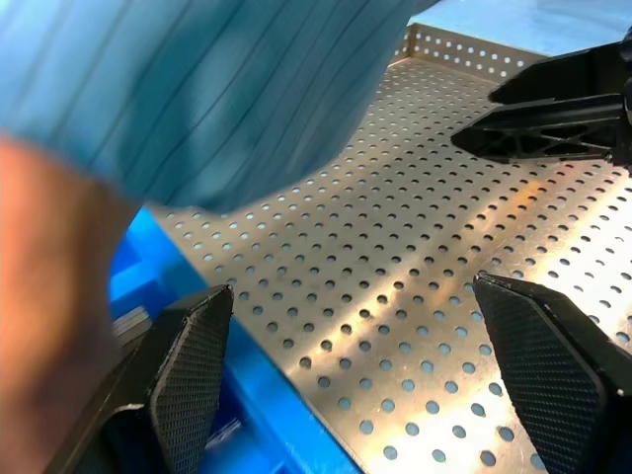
Q: Find the depth of the spot at pixel (495, 303).
A: ~9.6 cm.
Q: How far from the spot at pixel (390, 112) is the spot at pixel (500, 74)?
A: ~16.1 cm.
Q: What's the z-distance of the spot at pixel (227, 274) from the camera?
A: ~29.1 cm.
Q: From where the camera sits, does the spot at pixel (544, 121) lie nearer than the spot at pixel (390, 112)?
A: Yes.
Q: Which is the closer of the two, the spot at pixel (424, 419) or the spot at pixel (500, 74)?
A: The spot at pixel (424, 419).
Q: What is the distance between the camera and the spot at pixel (549, 183)?
A: ~34.5 cm.
Q: Could you tell me how far apart the spot at pixel (495, 303) and the spot at pixel (549, 183) really are?
A: ~30.6 cm.
Q: need distance the spot at pixel (544, 121) to the spot at pixel (424, 419)
A: ~16.4 cm.
